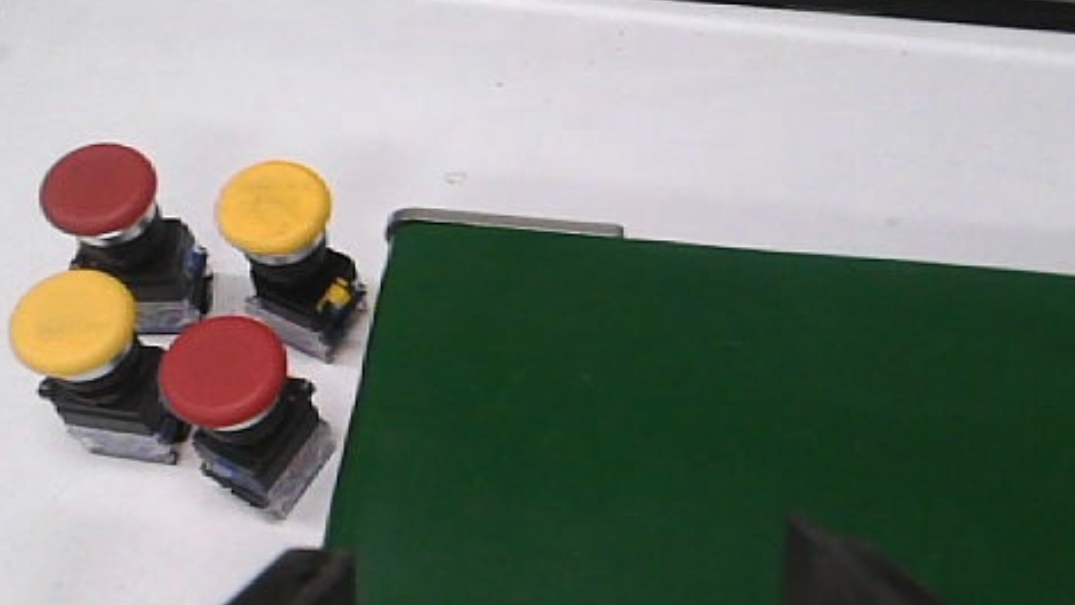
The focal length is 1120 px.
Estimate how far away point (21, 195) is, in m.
0.47
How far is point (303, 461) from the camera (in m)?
0.39
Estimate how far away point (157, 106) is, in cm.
49.2
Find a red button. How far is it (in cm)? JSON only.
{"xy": [99, 186], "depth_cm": 37.6}
